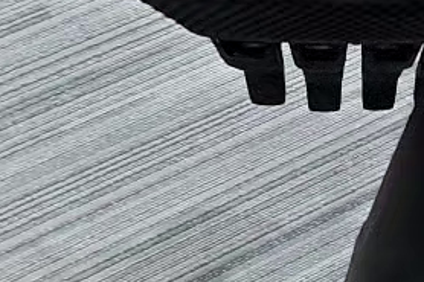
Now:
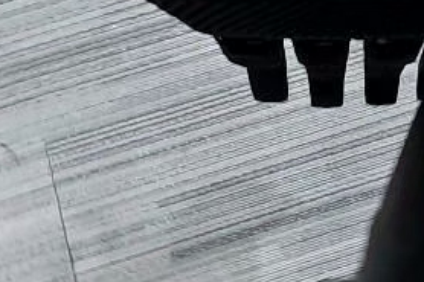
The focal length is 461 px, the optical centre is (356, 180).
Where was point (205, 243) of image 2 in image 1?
out of view
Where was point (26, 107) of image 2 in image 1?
out of view
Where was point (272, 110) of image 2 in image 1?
[179, 165]
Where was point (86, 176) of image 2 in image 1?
out of view
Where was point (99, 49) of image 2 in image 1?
out of view
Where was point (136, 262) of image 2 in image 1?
out of view
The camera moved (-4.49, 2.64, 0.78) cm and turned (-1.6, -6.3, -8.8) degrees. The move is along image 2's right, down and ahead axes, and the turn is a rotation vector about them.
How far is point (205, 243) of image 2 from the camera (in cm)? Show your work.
Same point in image 1: out of view, so can't triangulate
Estimated depth ≈ 59.2 cm
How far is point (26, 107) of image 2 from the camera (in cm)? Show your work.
Same point in image 1: out of view, so can't triangulate
Estimated depth ≈ 62.9 cm
